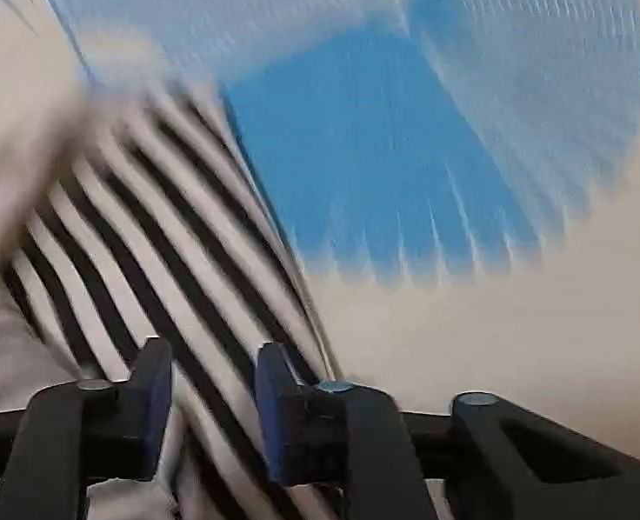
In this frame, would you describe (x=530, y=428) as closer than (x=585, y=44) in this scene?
Yes

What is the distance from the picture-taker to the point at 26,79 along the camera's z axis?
0.32m

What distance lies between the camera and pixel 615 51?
280 mm

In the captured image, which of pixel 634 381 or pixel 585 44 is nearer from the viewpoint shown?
pixel 634 381

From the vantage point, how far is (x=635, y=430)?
215mm

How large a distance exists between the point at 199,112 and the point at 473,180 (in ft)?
0.43

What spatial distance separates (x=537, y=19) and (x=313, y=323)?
185 millimetres

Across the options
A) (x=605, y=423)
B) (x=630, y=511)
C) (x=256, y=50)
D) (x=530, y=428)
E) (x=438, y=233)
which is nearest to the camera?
(x=630, y=511)

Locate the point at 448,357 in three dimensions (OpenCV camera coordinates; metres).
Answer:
(0.048, 0.036, 0.237)

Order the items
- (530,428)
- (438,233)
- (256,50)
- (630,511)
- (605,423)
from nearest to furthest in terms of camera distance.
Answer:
(630,511) < (530,428) < (605,423) < (438,233) < (256,50)

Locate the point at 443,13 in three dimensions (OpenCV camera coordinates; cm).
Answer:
(6.4, -11.9, 30.2)

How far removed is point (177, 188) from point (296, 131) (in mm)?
58

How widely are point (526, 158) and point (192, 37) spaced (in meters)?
0.18

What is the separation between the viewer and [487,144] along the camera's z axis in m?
0.27

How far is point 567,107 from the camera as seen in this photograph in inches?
10.70

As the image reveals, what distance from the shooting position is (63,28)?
1.106 feet

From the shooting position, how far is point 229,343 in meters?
0.25

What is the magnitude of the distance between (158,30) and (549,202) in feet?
0.71

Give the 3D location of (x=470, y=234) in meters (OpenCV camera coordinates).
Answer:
(0.060, -0.009, 0.255)

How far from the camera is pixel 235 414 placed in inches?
9.15

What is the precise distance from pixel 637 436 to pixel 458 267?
0.10m

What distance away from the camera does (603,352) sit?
0.23 meters

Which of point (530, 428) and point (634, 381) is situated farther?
point (634, 381)
